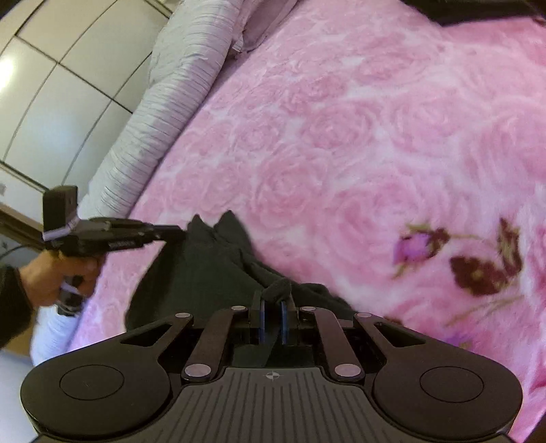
Along the viewing direction, how far away is pixel [348, 70]?
a. 194.1cm b. 56.5cm c. 104.7cm d. 30.5cm
=> d
Along the viewing direction, how far away is pixel [211, 114]?
a. 52.6cm b. 87.5cm c. 145.6cm d. 31.6cm
=> a
Along the viewing direction, how far away is pixel [297, 381]?
a. 4.0cm b. 5.6cm c. 7.9cm
=> b
Along the viewing direction, how far away is pixel [199, 326]?
a. 8.3cm b. 17.8cm
=> a
Along the viewing direction, how far away is pixel [370, 72]?
a. 15.0cm b. 27.7cm
=> b
